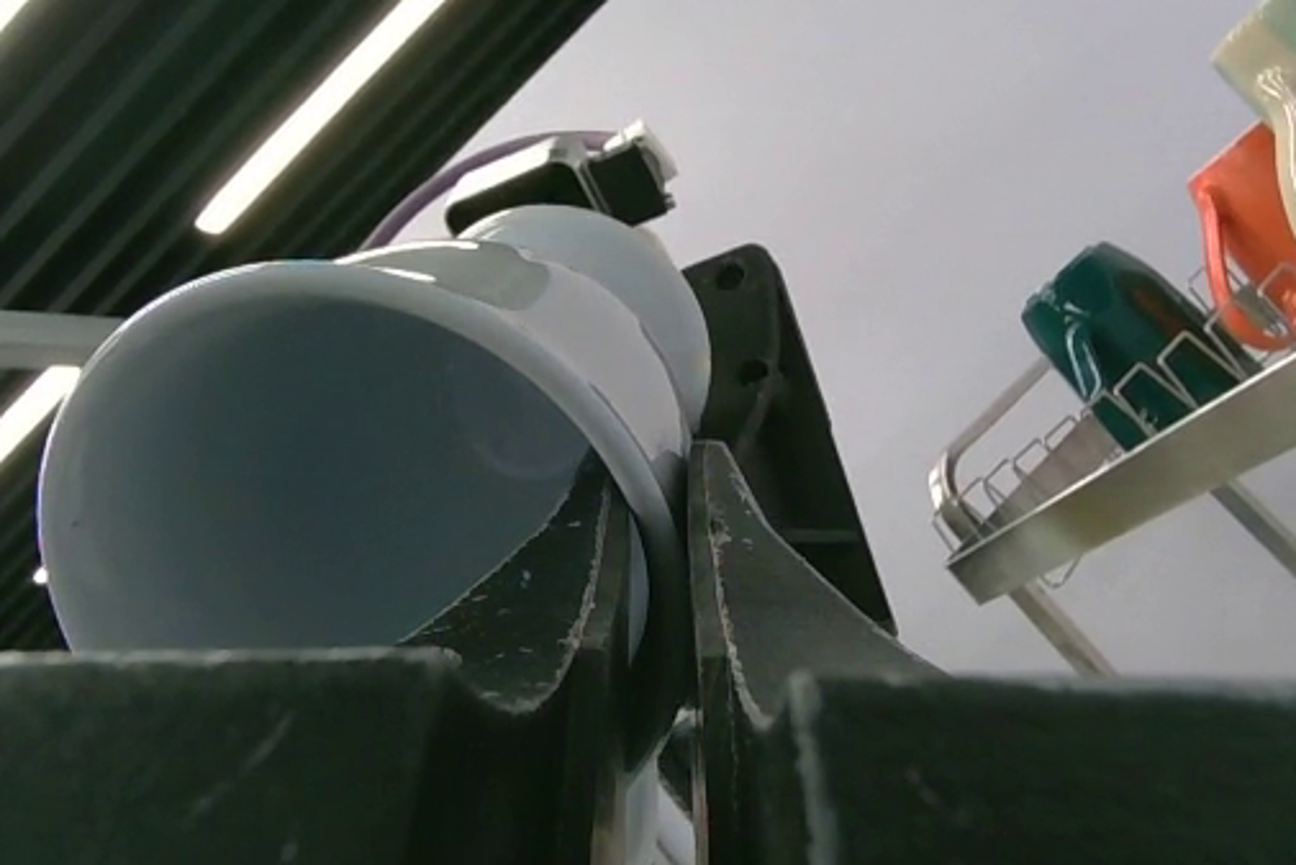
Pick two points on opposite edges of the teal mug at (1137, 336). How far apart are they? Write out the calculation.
Physical span: about 7.8 cm
Opposite edges: (1075, 388), (1186, 296)
Apparent span = sqrt((1186 - 1075)^2 + (388 - 296)^2) = 144 px
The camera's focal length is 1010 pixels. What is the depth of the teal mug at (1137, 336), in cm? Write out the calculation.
Distance = focal length * physical span / apparent span = 1010 * 7.8 / 144 = 54.7 cm
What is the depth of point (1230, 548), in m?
0.79
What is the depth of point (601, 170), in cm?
28.5
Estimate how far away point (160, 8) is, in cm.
207.2
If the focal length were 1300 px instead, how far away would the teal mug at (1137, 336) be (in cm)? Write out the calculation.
Distance = focal length * physical span / apparent span = 1300 * 7.8 / 144 = 70.4 cm
